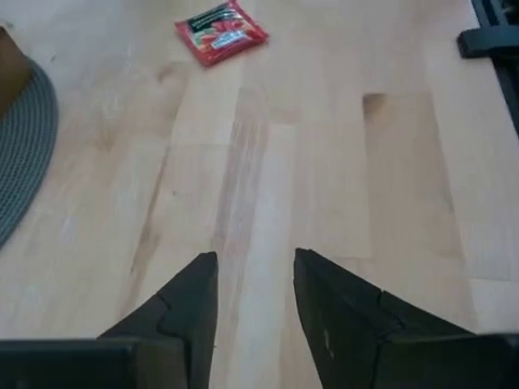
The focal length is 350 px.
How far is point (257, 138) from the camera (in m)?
0.26
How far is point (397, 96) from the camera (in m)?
0.26
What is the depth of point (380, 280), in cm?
19.2
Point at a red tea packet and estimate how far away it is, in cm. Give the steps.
Pixel: (221, 32)
Endpoints: (188, 46), (251, 19)
Apparent span = √((251 − 188)² + (46 − 19)²) = 69 px
Real span ≈ 6.5 cm
Depth = focal length × real span ÷ apparent span = 350 × 6.5 ÷ 69 = 33.0 cm
